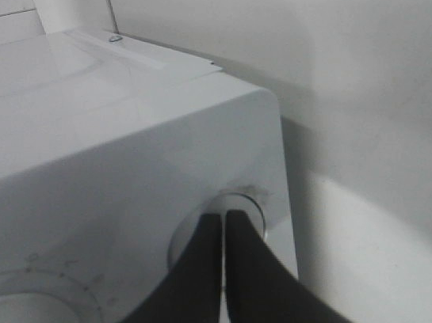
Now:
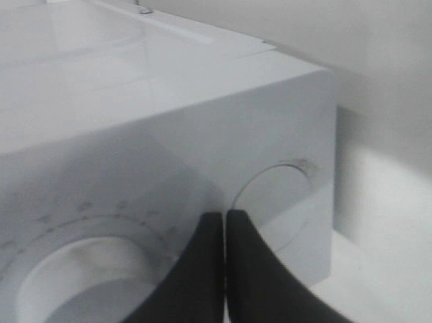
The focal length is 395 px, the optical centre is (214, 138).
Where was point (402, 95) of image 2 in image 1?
[349, 109]
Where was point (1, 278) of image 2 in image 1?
out of view
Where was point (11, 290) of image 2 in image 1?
out of view
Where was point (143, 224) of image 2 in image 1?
[62, 276]
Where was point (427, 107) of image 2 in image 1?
[375, 121]
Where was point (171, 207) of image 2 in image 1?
[95, 254]
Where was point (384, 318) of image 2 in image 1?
out of view
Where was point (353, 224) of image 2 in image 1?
[326, 248]
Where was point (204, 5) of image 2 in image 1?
[168, 27]
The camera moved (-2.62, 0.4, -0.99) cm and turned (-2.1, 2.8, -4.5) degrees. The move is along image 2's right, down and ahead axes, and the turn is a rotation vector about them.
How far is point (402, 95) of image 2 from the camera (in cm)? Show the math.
In image 1: (349, 109)
Lens distortion: small
Without the rotation = (349, 109) rotated by (2.1, -2.8, 4.5) degrees = (331, 105)
Shift in x = 331 - 402 = -71 px
Pixels from centre = 331 - 214 = 117 px
Depth = (focal length · move right - pixels from centre · move ahead) / shift = (395 · (-2.62) - 117 · (-0.99)) / (-71) = (-1034.9 - (-115.83)) / (-71) = -919.07 / (-71) = 12.9 cm
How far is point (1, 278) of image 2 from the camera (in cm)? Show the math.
In image 1: out of view, so can't triangulate
Depth by eye ≈ 9.6 cm
